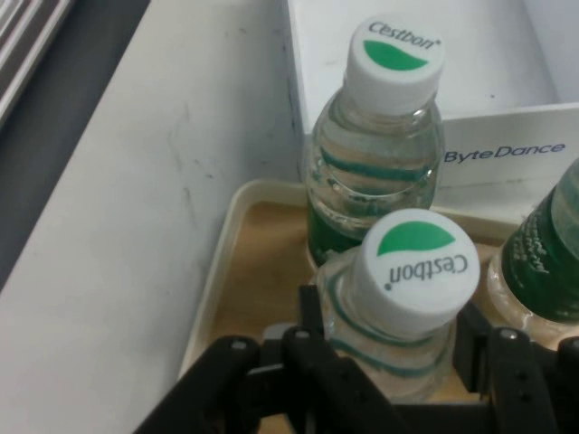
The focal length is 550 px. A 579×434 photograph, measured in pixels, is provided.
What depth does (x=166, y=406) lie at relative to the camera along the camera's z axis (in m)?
0.11

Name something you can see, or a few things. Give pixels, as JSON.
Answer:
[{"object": "water bottle", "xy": [398, 308]}]

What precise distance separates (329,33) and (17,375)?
1.065 feet

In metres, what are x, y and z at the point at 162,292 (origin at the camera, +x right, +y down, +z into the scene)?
(-0.081, 0.048, 0.347)

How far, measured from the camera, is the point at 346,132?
0.21 meters

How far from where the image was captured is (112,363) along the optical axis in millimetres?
329

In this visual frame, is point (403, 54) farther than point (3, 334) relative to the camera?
No

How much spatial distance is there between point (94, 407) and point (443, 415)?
0.26 meters

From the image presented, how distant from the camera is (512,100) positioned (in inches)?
15.77

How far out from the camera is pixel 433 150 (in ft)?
0.70

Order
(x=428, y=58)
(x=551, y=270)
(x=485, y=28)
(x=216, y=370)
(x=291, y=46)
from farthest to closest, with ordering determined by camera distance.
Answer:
1. (x=485, y=28)
2. (x=291, y=46)
3. (x=551, y=270)
4. (x=428, y=58)
5. (x=216, y=370)

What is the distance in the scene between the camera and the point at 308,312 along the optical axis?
0.15 m

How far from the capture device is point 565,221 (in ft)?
0.78

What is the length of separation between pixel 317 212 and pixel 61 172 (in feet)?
0.82

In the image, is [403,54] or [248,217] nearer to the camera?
[403,54]

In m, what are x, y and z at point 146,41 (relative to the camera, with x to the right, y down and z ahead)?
(-0.113, -0.138, 0.435)

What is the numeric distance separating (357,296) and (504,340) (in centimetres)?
3.7

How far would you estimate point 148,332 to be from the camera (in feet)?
1.10
